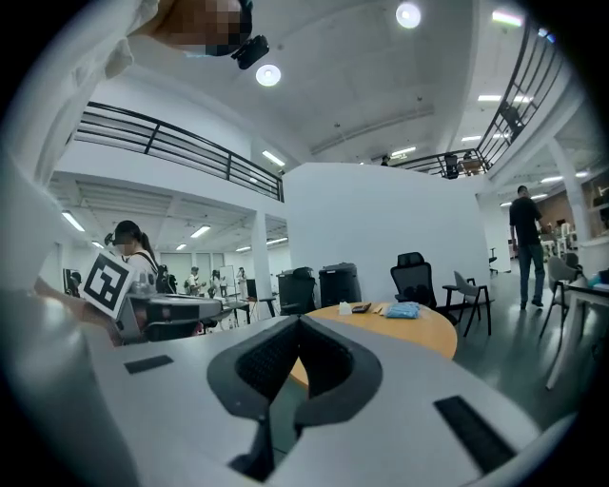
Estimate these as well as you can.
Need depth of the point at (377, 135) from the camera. Close to 4667 mm.
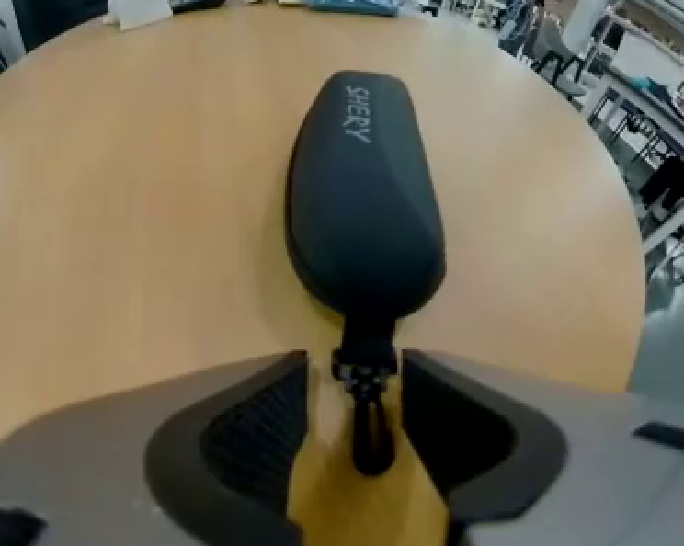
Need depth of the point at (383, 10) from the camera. Close to 380 mm.
